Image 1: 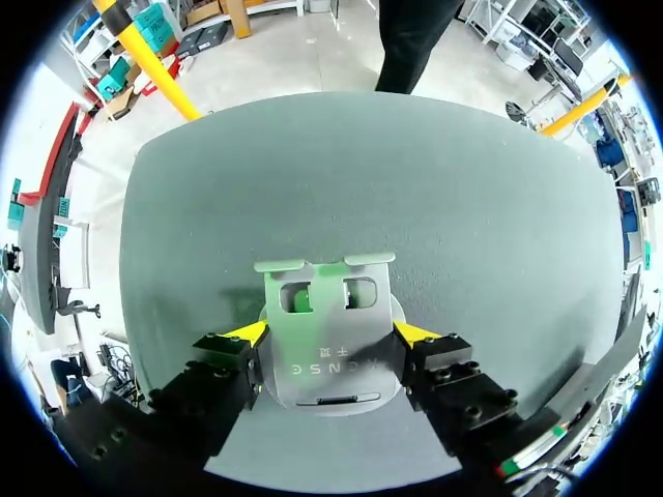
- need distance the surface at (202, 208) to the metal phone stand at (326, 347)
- 14.2 cm.
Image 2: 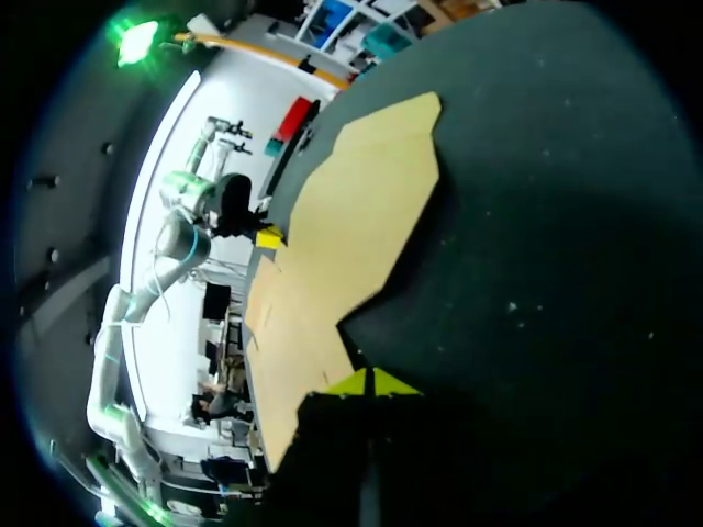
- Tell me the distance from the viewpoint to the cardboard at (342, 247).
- 17.6 cm.
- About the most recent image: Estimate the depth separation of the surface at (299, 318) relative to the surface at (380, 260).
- 7.9 cm.
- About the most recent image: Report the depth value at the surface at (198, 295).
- 268.0 cm.
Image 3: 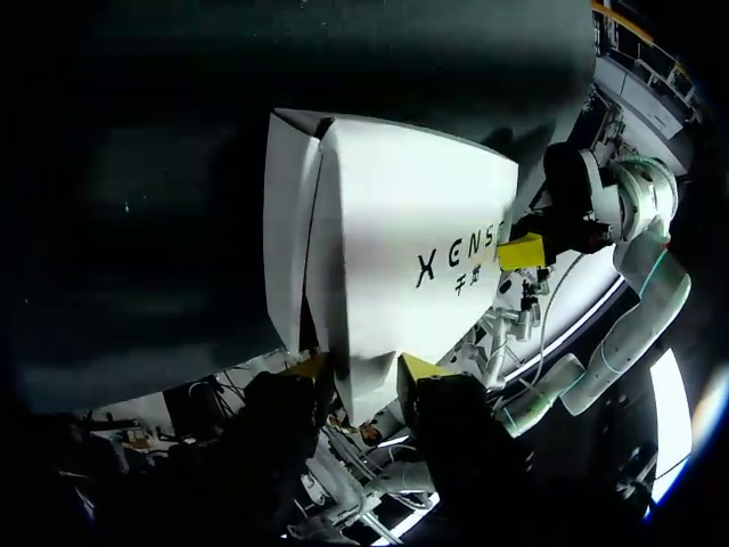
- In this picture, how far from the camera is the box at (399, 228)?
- 8.0 cm.
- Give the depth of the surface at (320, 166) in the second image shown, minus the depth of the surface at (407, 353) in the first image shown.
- 22.2 cm.
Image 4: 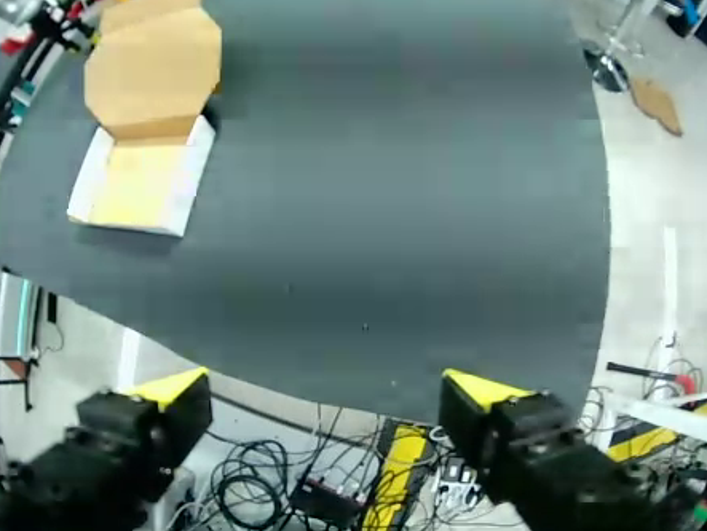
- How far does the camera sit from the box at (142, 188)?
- 37.1 cm.
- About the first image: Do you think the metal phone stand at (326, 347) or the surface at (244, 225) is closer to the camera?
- The metal phone stand at (326, 347).
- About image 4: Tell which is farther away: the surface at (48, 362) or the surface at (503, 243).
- The surface at (48, 362).
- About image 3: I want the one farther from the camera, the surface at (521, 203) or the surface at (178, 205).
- The surface at (521, 203).
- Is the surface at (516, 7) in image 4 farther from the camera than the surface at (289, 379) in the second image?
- Yep.
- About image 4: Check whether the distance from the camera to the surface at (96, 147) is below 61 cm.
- Yep.
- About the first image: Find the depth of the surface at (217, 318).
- 14.6 cm.
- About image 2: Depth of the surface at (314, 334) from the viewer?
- 17.8 cm.
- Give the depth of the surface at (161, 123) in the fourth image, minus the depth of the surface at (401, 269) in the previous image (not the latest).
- 25.6 cm.
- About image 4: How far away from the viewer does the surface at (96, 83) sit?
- 32.2 cm.
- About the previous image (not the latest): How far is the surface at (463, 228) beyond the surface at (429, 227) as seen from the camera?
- 2.4 cm.
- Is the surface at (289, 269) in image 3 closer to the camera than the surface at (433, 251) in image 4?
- Yep.
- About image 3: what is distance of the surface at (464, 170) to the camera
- 10.1 cm.
